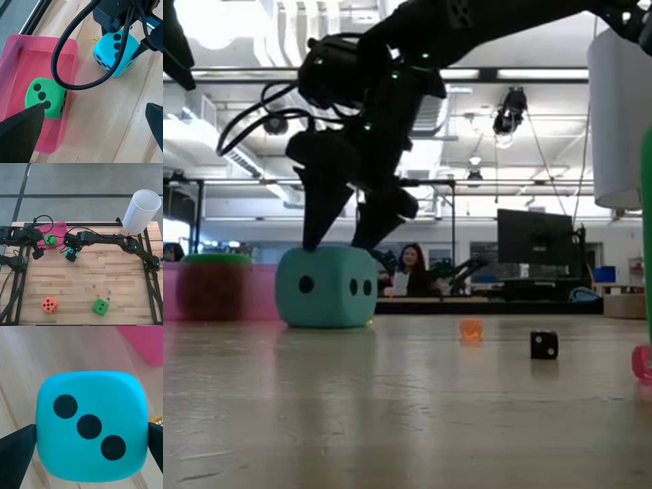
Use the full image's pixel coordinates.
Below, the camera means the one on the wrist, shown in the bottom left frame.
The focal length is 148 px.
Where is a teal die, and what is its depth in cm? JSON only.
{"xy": [91, 425], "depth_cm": 10.2}
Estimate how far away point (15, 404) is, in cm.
18.9
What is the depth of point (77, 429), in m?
0.103
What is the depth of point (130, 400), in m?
0.100
